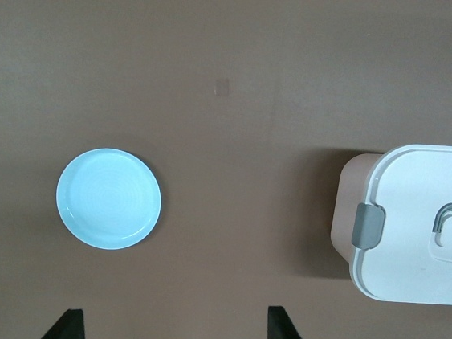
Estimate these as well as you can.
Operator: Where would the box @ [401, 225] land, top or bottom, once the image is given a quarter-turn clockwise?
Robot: bottom
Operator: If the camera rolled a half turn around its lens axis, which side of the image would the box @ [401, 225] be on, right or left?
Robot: left
